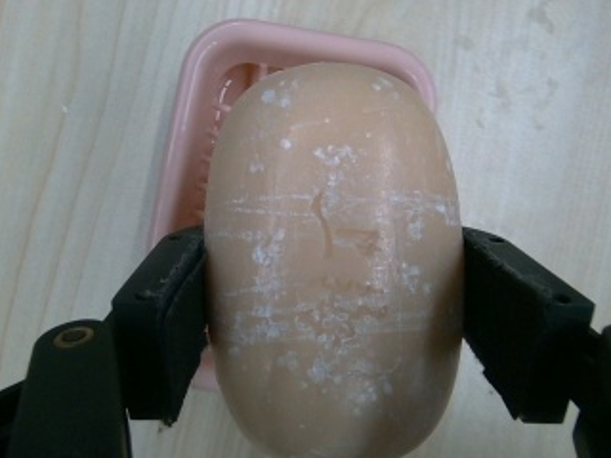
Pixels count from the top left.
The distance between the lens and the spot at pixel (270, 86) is 8.5 cm.
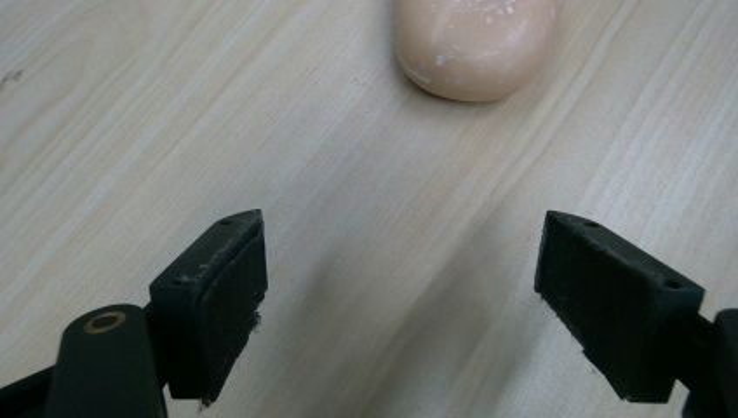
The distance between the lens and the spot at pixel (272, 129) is 14.1 cm.
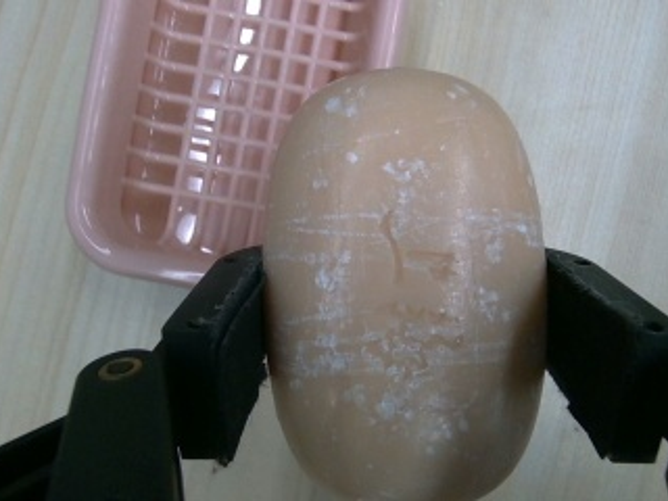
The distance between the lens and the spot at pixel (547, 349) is 8.7 cm.
